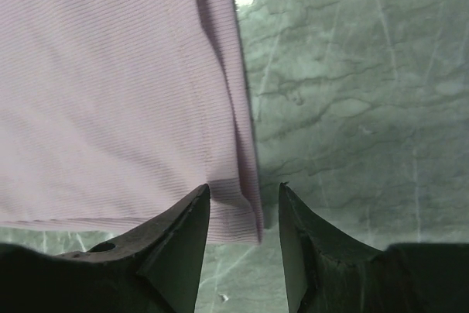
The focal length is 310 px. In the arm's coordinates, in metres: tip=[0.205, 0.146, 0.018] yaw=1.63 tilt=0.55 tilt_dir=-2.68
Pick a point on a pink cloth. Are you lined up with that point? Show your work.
Pink cloth: at (124, 111)
Spot straight below the gripper: (247, 185)
Offset right in the picture ~ -0.066 m
Offset up in the picture ~ 0.036 m
Picture right, in the arm's axes = (cos(yaw), sin(yaw)) = (cos(1.63), sin(1.63)) = (-0.059, 0.998)
Picture up, in the arm's axes = (-sin(yaw), cos(yaw)) = (-0.998, -0.059)
Move = offset right * picture right + offset up * picture up = -0.066 * (-0.059, 0.998) + 0.036 * (-0.998, -0.059) = (-0.032, -0.068) m
New position = tip + move = (0.205, 0.146) + (-0.032, -0.068) = (0.173, 0.078) m
Distance to move = sqrt((-0.032)**2 + (-0.068)**2) = 0.075 m
Lined up (within 0.02 m)? 0.075 >= 0.02, so no
